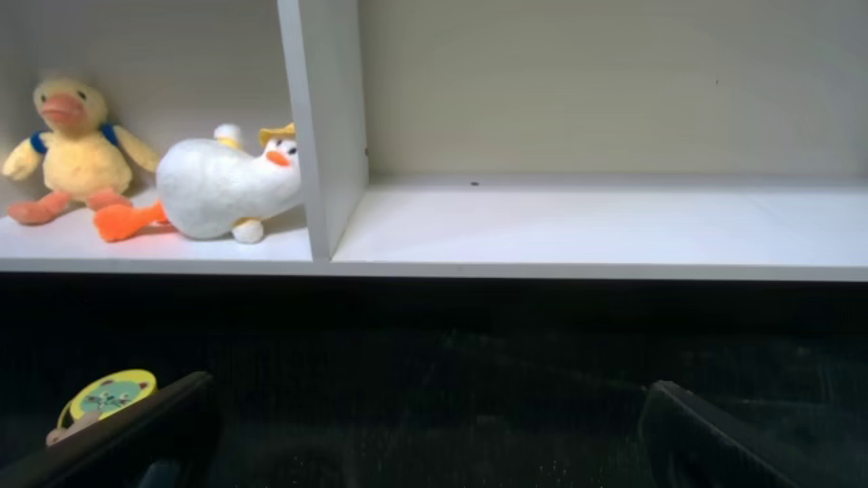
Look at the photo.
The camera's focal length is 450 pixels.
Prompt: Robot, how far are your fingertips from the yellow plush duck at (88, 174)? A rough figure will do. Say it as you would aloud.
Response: forty-four centimetres

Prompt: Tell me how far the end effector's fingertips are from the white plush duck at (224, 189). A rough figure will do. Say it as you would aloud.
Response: twenty-nine centimetres

